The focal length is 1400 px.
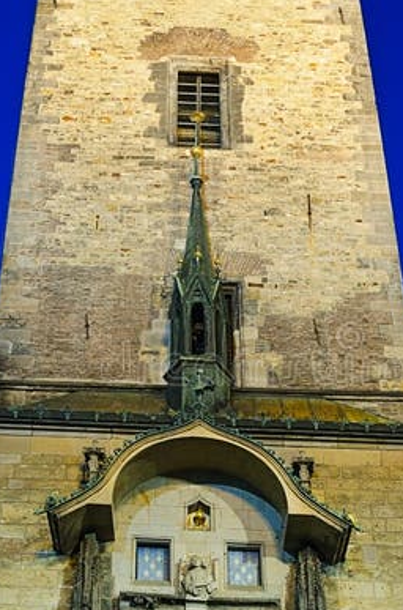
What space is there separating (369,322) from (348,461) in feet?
10.4

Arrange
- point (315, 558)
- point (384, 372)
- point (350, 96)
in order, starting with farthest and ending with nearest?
point (350, 96) > point (384, 372) > point (315, 558)

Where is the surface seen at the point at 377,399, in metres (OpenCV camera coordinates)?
(2.36, 1.27, 18.65)

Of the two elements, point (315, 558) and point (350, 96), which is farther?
point (350, 96)

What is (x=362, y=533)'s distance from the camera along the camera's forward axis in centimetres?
1623

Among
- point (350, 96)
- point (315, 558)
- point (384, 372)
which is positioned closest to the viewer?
point (315, 558)

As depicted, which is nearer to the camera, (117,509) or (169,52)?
(117,509)

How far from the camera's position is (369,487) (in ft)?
54.9

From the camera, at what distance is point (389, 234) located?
20.8 m

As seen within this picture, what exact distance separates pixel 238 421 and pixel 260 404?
1407 millimetres

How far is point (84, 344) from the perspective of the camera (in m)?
19.2

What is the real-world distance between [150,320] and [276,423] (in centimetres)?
316

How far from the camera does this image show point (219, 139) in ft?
72.6

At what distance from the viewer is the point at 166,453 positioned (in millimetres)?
16168

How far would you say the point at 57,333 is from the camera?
19305 mm

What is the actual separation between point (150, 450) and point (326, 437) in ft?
7.93

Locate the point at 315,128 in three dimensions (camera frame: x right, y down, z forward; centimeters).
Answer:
(182, -280, 2225)

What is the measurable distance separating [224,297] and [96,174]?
9.98 ft

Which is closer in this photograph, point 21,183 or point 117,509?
point 117,509

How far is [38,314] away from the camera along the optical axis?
64.0 feet

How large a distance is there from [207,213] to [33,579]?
7.17 m

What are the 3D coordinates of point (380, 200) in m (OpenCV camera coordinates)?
(2.72, -1.58, 21.20)

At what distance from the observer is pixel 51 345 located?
19.2 meters
